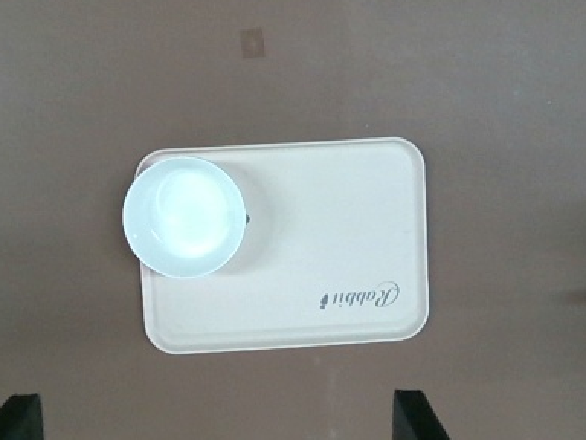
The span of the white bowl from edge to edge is 11.9 cm.
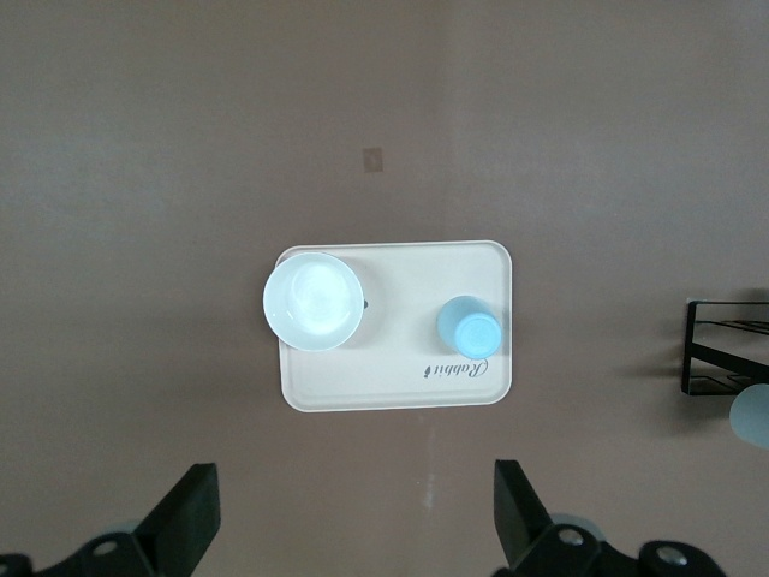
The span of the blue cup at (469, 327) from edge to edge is 6.3 cm.
